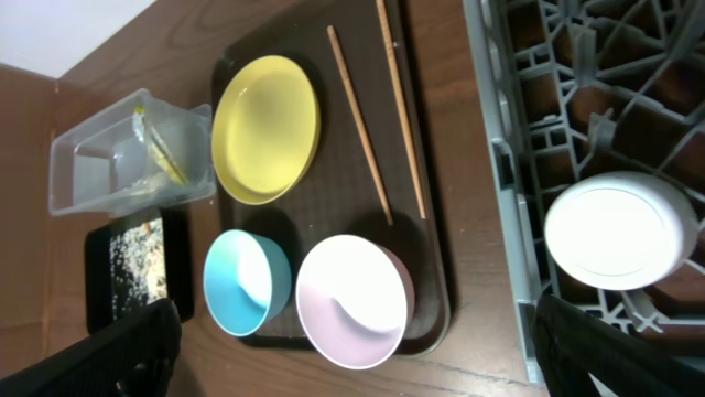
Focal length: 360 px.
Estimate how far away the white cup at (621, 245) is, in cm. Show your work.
True size ≈ 6.0 cm
Endpoints: (621, 171), (621, 290)
Size in the image = 290 − 171 = 119 px
Depth = focal length × true size ÷ size in the image = 360 × 6.0 ÷ 119 = 18.2 cm
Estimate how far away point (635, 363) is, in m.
0.062
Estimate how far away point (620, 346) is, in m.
0.066
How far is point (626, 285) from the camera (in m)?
0.174
